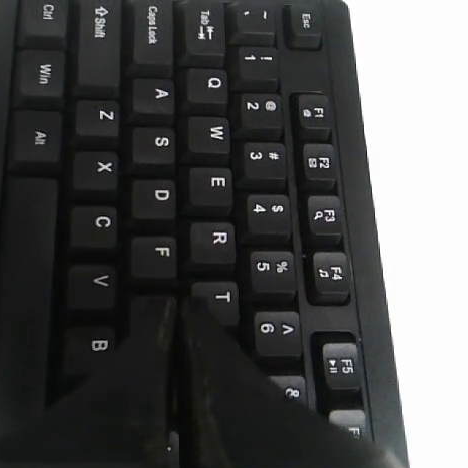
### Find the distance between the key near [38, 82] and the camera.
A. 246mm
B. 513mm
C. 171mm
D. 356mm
C.

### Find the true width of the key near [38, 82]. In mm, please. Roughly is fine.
17mm

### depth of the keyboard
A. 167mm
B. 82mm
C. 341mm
A.

